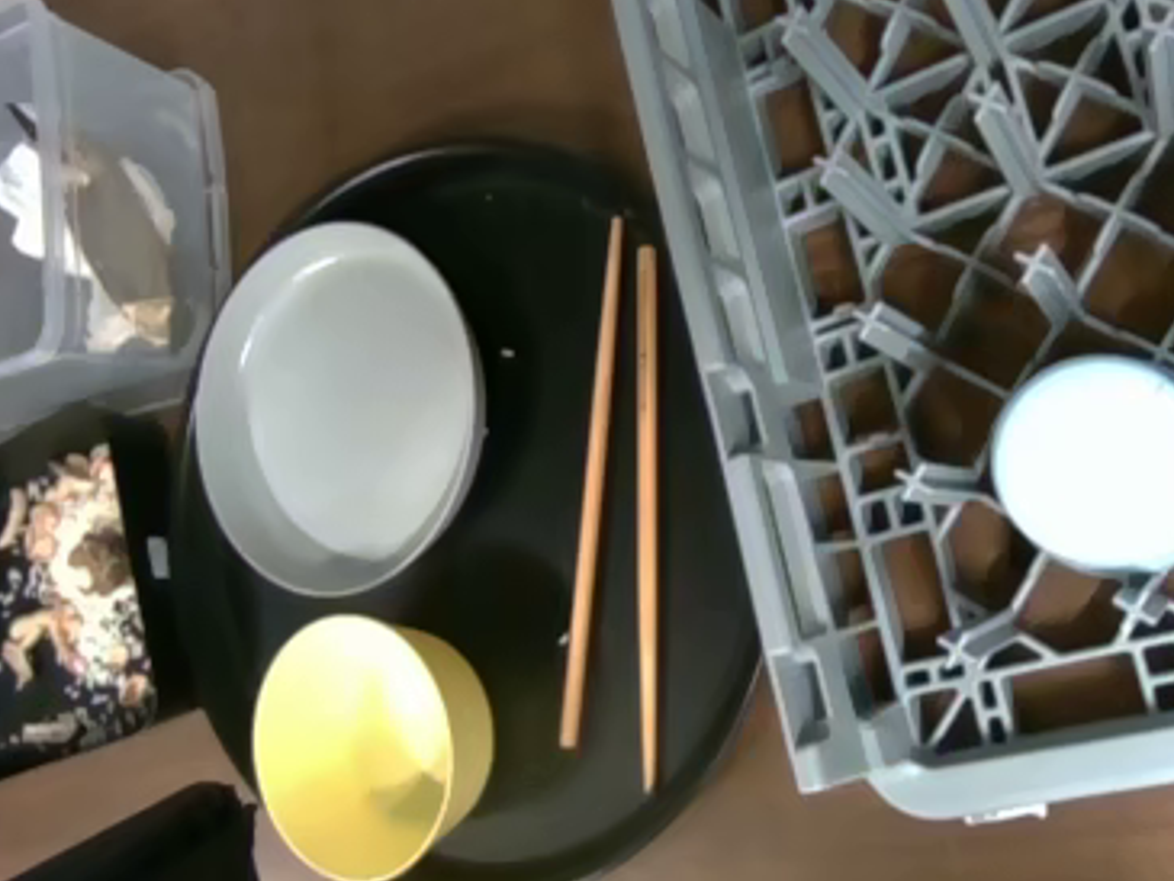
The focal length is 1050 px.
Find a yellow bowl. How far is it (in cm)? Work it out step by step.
Position in the image: (374, 708)
Edges: (277, 828), (454, 651)
Size in the image = √((454 - 277)² + (828 - 651)²) = 250 px
True size ≈ 12.0 cm
Depth = focal length × true size / size in the image = 1050 × 12.0 / 250 = 50.4 cm
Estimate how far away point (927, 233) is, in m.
0.41
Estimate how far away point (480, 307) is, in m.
0.51
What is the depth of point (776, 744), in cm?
43.9
